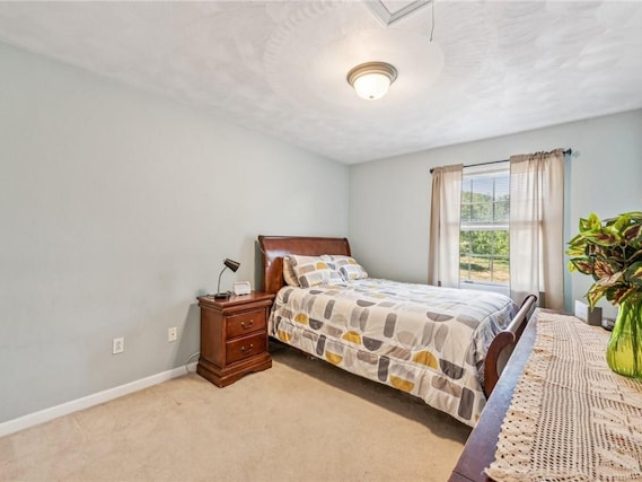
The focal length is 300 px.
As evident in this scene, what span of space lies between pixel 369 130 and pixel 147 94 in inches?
82.4

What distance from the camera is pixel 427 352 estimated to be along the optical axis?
198cm

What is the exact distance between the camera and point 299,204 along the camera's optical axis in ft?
12.3

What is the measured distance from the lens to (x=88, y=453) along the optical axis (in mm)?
1634

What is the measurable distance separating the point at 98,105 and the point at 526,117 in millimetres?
3625

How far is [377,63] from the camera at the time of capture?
1916 millimetres

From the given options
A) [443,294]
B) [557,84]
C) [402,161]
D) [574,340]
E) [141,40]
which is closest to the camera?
[574,340]

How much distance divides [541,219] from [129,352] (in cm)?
395

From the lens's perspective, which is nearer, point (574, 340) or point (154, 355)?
point (574, 340)

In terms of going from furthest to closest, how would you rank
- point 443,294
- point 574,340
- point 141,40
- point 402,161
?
point 402,161 → point 443,294 → point 141,40 → point 574,340

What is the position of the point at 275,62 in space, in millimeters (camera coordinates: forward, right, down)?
(1962, -301, -1187)

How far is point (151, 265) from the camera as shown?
7.92 ft

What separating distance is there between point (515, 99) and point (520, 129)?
78cm

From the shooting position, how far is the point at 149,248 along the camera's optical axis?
2399 mm

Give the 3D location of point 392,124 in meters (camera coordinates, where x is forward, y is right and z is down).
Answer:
(3.01, 0.72, -1.18)

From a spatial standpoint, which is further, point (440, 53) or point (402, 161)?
point (402, 161)

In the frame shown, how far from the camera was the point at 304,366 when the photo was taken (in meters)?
2.84

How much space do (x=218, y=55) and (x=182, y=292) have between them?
189cm

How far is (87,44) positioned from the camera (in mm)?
1816

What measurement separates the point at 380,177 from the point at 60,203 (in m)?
3.53

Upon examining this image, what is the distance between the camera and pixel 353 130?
3183 millimetres

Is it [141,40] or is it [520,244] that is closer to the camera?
[141,40]

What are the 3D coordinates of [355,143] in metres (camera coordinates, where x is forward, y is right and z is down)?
(3.62, 0.43, -1.19)
